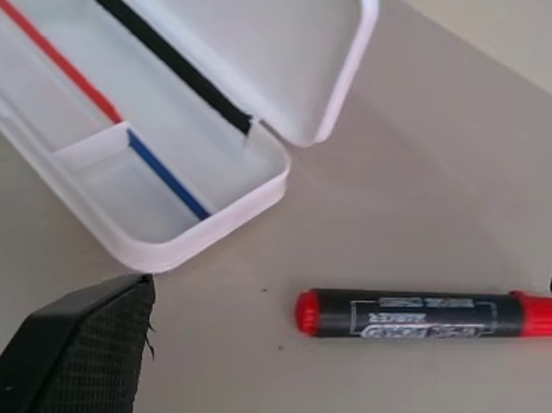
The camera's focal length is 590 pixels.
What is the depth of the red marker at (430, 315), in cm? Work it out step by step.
True size ≈ 1.9 cm
Edges: (430, 336), (431, 292)
Apparent size = √((431 − 430)² + (336 − 292)²) = 44 px
Distance = focal length × true size / apparent size = 590 × 1.9 / 44 = 25.5 cm
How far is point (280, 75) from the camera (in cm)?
26.4
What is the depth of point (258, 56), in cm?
26.6
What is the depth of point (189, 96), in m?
0.290
